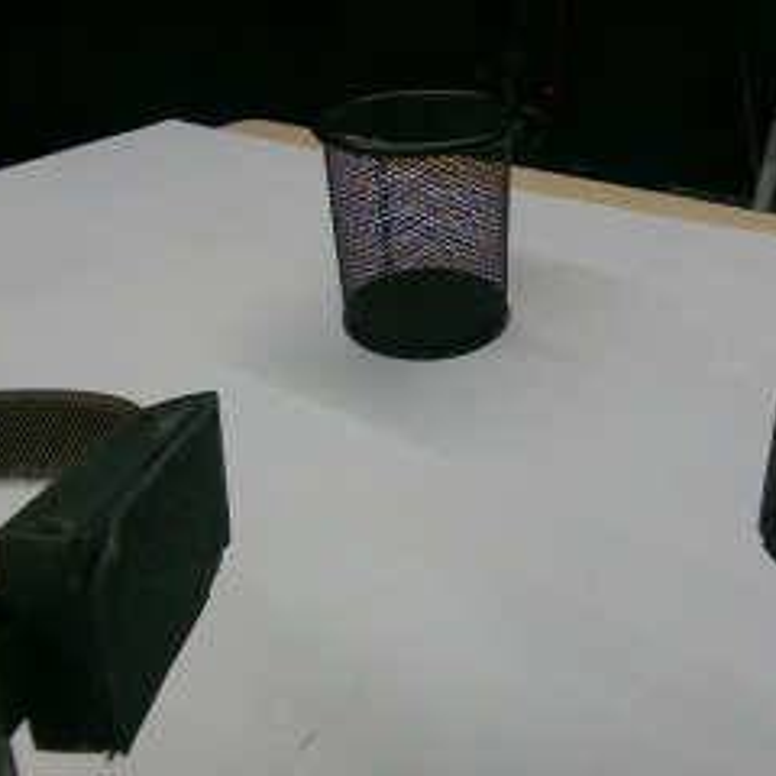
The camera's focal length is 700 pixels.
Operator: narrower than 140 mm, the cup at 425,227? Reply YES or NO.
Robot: YES
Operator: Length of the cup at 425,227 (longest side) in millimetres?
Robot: About 124 mm
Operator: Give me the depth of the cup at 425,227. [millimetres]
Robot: About 287 mm
